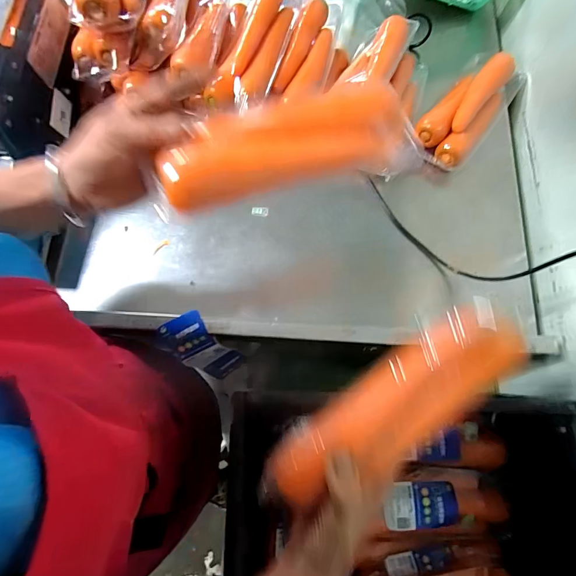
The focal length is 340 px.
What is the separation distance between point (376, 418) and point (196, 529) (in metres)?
1.166

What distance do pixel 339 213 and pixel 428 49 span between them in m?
0.403

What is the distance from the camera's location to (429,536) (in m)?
0.491

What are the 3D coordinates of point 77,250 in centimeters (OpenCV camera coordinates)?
(-34.2, -6.1, 55.8)

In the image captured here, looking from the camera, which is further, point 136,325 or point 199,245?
point 199,245

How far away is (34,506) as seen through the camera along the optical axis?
0.149 m

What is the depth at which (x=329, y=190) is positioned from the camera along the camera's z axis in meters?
0.536

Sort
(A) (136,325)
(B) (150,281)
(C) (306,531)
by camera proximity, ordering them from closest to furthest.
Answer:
(C) (306,531) < (A) (136,325) < (B) (150,281)

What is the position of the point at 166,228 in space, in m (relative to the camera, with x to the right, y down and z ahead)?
(-0.189, -0.092, 0.532)

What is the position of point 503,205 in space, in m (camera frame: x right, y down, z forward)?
(0.331, -0.127, 0.527)

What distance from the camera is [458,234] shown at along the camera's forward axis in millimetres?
530

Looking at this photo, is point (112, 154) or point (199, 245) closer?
point (112, 154)

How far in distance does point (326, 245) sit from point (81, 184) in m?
0.335

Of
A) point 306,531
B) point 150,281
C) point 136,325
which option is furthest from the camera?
point 150,281

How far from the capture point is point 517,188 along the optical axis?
52.7 cm

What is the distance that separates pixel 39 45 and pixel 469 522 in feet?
2.930

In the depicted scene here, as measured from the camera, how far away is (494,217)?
1.724 feet

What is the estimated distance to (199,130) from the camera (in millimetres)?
268

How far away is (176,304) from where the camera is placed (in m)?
0.492

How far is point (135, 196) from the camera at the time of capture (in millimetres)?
284

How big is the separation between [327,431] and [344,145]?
231 mm

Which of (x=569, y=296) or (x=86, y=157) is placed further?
(x=569, y=296)

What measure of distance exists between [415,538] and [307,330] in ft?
1.140
